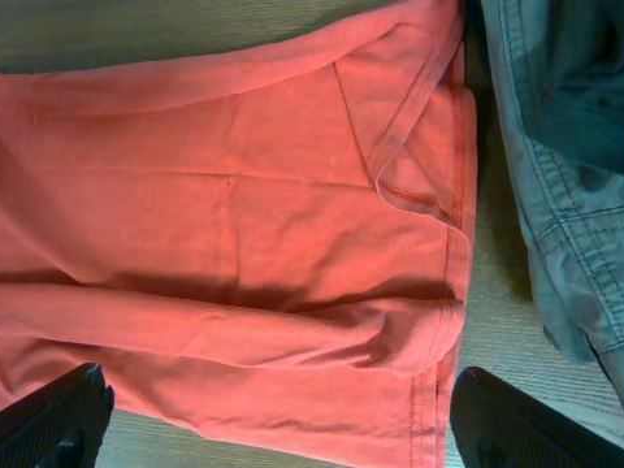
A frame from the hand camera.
> how far away is the surface at x=128, y=83 from the camera in this shot
317 millimetres
> Camera distance of the surface at x=490, y=51?
245 millimetres
> Kindly provide the distance between the surface at x=20, y=146 and the surface at x=490, y=51.
349 millimetres
> In three-dimensional space, how far apart are the surface at x=181, y=96 and the surface at x=453, y=198?
211 millimetres
> Could you estimate how far the surface at x=18, y=78 is from the camera?
326 millimetres
